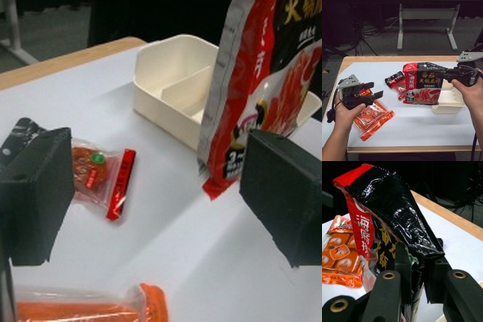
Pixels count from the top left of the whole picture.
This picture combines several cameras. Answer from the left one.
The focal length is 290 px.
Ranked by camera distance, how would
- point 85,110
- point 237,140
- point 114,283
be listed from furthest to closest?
point 85,110 > point 114,283 > point 237,140

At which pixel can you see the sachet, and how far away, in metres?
(99, 172), 0.326 metres

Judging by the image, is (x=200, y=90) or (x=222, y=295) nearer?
(x=222, y=295)

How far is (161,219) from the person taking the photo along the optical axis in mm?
323

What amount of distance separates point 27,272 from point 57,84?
32.0 cm

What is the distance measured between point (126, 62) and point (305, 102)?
33.1 cm

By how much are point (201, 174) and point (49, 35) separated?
2171 millimetres

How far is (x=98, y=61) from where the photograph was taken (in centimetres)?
55.3

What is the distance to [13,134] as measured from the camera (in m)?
0.342

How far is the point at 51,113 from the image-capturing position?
41.2cm

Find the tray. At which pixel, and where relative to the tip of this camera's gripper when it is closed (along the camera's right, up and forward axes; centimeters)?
(179, 86), offset (2.9, 10.5, 32.5)

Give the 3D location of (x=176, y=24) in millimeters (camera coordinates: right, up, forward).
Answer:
(64, 580, 1244)

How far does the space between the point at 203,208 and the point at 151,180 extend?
71 mm

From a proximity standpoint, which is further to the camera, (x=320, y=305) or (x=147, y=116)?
(x=147, y=116)

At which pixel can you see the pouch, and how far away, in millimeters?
(266, 81), 199 millimeters

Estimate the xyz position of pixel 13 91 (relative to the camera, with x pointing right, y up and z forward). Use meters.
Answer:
(-0.225, 0.106, 0.429)

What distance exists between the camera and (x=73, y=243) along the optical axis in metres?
0.279

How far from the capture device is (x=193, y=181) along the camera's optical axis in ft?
1.226

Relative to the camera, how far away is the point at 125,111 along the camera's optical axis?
1.481 ft

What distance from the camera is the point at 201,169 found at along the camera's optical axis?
0.717ft
